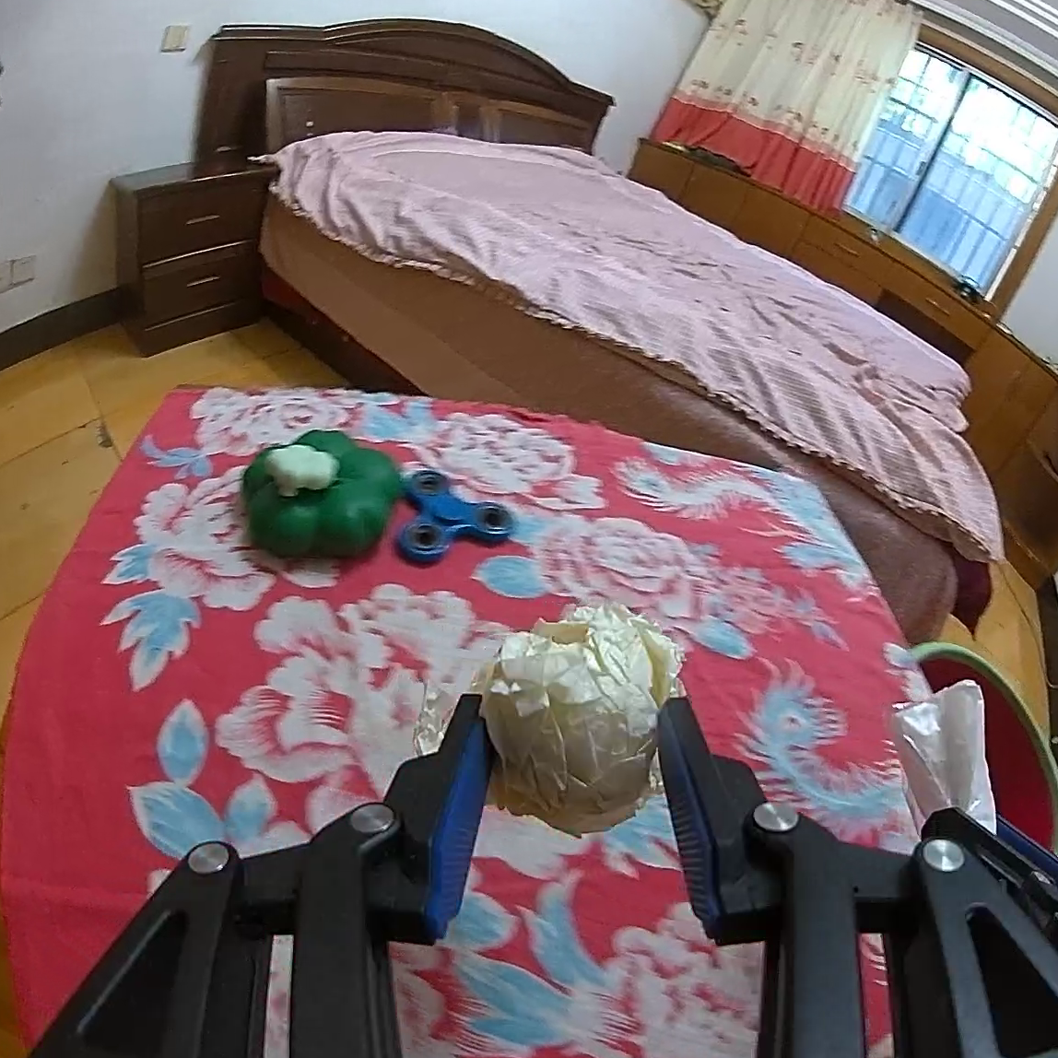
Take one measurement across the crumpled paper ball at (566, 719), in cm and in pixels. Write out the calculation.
True size ≈ 5.2 cm
Opposite edges: (544, 822), (592, 604)
Apparent size = √((592 - 544)² + (822 - 604)²) = 223 px
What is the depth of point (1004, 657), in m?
1.482
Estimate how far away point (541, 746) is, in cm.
11.0
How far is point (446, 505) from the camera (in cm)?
32.4
